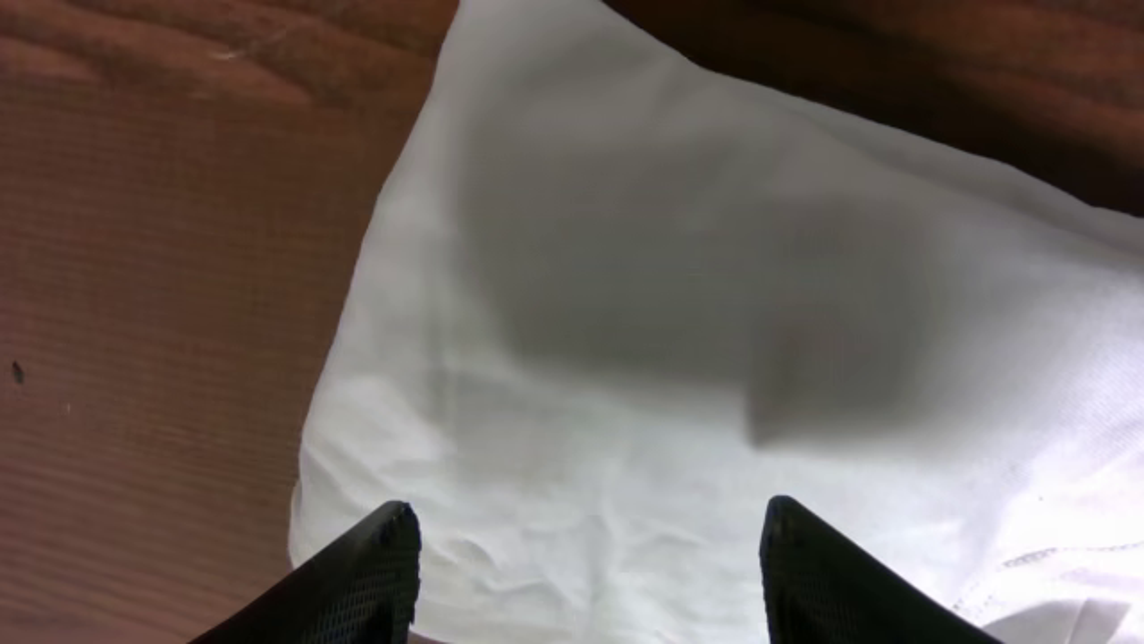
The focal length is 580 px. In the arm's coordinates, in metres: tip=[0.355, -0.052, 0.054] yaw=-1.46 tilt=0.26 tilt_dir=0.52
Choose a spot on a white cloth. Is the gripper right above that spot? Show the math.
White cloth: pixel (717, 301)
Spot straight below the gripper: (593, 418)
Offset right in the picture ≈ 0.028 m
Offset up in the picture ≈ 0.030 m
Picture right, in the arm's axes = (cos(yaw), sin(yaw)) = (cos(-1.46), sin(-1.46)) = (0.111, -0.994)
Picture up, in the arm's axes = (-sin(yaw), cos(yaw)) = (0.994, 0.111)
Move = offset right × picture right + offset up × picture up = 0.028 × (0.111, -0.994) + 0.030 × (0.994, 0.111) = (0.033, -0.025) m
Goal = tip + move = (0.355, -0.052) + (0.033, -0.025) = (0.388, -0.077) m
Length of the move = √(0.033² + (-0.025)²) = 0.041 m
Lined up (within 0.02 m)? 0.041 ≥ 0.02, so no
